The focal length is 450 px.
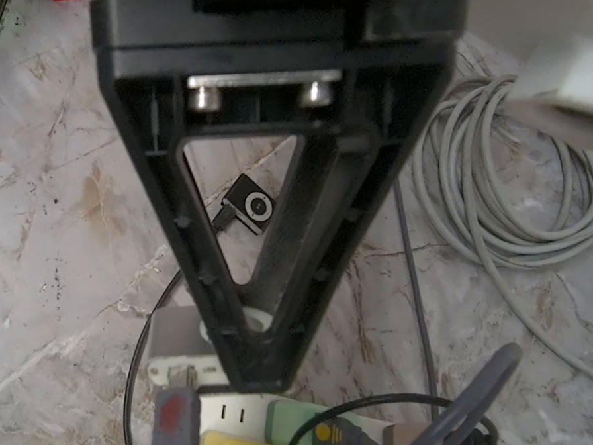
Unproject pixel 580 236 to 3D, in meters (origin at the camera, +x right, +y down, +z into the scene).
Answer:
(0.241, 0.015, 0.486)

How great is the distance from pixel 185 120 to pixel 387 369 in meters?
0.326

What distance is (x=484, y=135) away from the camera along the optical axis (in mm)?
465

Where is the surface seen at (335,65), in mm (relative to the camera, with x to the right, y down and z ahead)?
(5, -26, 87)

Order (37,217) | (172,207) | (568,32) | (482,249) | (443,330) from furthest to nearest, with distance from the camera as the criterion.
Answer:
(482,249), (443,330), (37,217), (568,32), (172,207)

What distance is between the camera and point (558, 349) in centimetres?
46.1

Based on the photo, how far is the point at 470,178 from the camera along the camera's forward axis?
17.68 inches

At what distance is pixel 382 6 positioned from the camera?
84 millimetres

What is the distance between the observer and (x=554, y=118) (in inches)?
5.34

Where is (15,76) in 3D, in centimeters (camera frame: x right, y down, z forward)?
(-21.5, -10.7, 30.6)

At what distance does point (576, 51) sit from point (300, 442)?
206 mm

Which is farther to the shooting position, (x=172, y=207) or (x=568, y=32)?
(x=568, y=32)

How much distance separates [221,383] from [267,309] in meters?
0.023

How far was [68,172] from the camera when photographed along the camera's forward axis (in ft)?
0.991

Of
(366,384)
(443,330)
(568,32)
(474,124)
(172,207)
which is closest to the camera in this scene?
(172,207)

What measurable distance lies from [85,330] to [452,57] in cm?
26.3

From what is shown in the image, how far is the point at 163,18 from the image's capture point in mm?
77

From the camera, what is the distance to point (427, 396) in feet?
1.191

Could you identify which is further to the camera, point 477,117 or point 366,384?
point 477,117

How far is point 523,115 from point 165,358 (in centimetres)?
11.2

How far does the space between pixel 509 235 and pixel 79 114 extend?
0.387m

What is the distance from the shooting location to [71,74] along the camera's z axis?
12.96 inches

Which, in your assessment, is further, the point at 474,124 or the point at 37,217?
the point at 474,124
